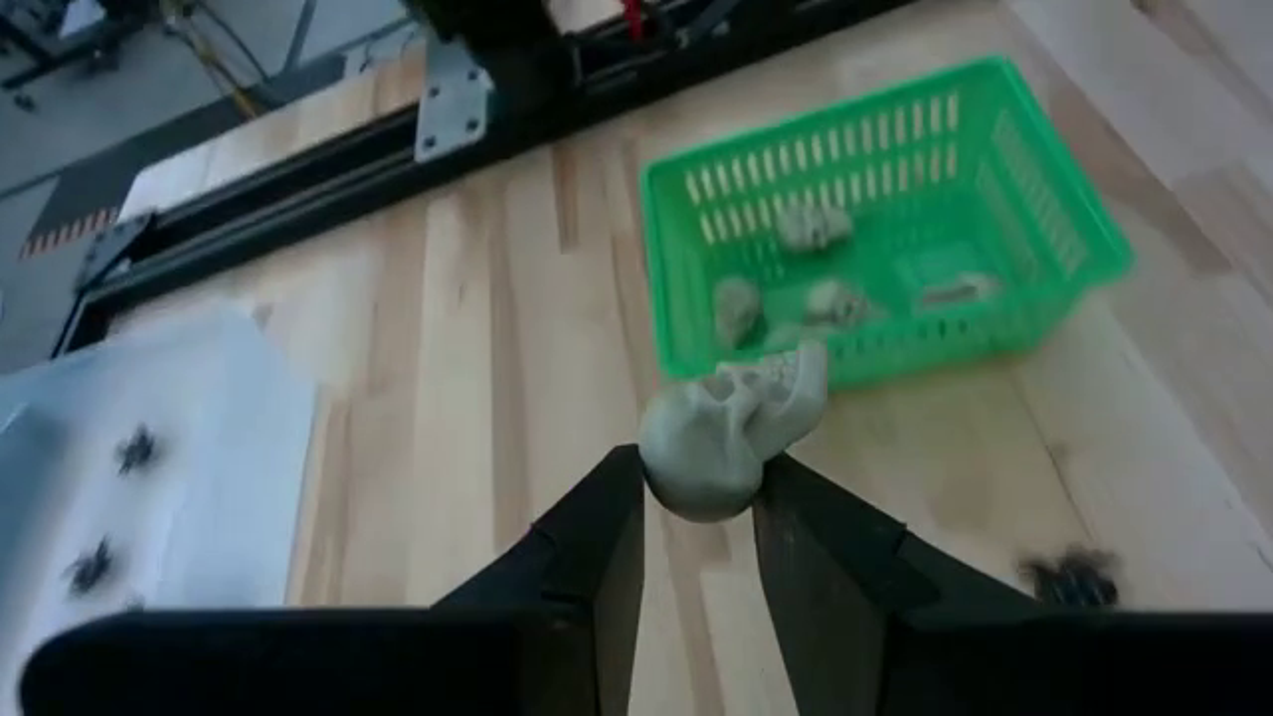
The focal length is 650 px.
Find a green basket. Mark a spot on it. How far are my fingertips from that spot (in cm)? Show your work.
Where the fingertips would meet: pixel (701, 476), depth ~ 11.0 cm
Green basket: pixel (1035, 189), depth ~ 23.5 cm
Forward = object depth - fingertip depth = 23.5 - 11.0 = 12.5 cm
Right of the fingertips ~ 13.5 cm
Down from the fingertips ~ -8.3 cm
Straight-line distance = sqrt(forward**2 + right**2 + down**2) = sqrt(12.5**2 + 13.5**2 + (-8.3)**2) = 20.2 cm
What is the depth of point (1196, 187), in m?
0.255
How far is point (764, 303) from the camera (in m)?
0.287
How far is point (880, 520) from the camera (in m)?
0.078
